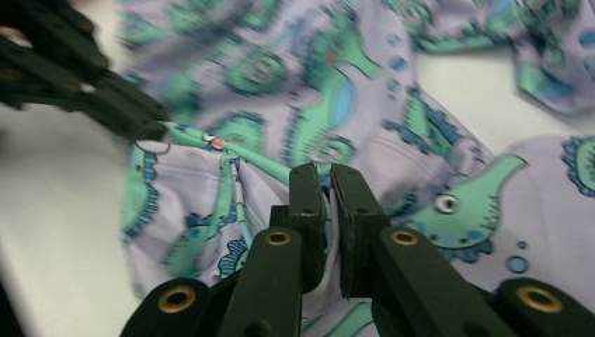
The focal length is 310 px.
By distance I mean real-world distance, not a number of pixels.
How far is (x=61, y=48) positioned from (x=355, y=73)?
0.168m

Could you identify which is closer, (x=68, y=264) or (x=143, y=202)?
(x=143, y=202)

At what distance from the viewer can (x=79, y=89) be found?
15.2 centimetres

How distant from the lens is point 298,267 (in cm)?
5.9

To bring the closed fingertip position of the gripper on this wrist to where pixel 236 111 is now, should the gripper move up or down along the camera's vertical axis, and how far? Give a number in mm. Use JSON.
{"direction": "up", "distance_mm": 45}

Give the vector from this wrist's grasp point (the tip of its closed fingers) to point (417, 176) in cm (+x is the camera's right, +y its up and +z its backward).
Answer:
(4.9, 0.3, -3.3)

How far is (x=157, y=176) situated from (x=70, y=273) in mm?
95

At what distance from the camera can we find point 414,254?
0.063 meters

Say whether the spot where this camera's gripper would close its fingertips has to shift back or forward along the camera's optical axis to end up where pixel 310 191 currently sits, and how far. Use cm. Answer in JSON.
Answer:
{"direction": "back", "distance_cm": 2.3}

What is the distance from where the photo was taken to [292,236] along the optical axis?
6.9 centimetres

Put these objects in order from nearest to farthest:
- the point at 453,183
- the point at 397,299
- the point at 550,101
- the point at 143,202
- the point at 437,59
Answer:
the point at 397,299, the point at 143,202, the point at 453,183, the point at 550,101, the point at 437,59

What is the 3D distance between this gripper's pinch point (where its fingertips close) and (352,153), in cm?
6.6

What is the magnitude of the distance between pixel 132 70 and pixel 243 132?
126 mm

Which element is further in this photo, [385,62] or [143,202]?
[385,62]

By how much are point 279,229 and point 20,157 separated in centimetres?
24.3

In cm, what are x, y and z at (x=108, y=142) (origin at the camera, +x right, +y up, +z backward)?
(-13.2, 1.8, -21.2)

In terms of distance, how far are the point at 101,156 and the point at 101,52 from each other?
0.234ft

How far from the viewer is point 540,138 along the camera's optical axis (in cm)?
16.4

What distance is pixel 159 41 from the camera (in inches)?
10.06

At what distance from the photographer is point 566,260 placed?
0.100m

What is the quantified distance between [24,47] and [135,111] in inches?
2.18

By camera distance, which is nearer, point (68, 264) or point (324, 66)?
point (68, 264)

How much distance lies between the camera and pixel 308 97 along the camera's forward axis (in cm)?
20.2

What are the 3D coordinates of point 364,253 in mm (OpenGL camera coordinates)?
(17, -21, -76)

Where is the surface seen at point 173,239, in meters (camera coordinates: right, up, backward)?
(-0.046, -0.026, -0.113)

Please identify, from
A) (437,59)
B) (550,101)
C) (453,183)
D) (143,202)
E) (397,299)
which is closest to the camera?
(397,299)

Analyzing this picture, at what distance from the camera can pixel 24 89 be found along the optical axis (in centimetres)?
13.9
